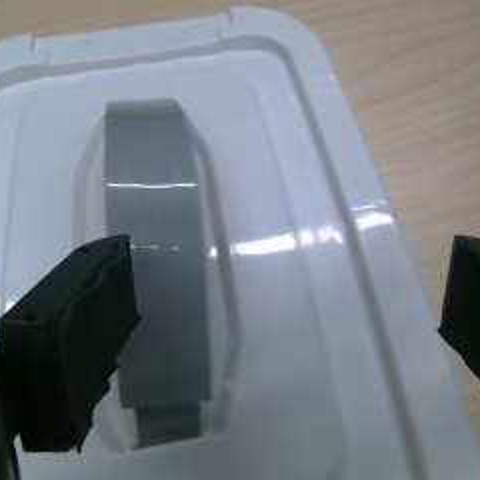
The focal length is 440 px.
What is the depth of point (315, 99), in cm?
18.5
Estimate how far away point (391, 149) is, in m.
0.18
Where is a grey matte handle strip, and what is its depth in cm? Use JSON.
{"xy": [161, 271], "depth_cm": 10.3}
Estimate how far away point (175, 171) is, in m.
0.12
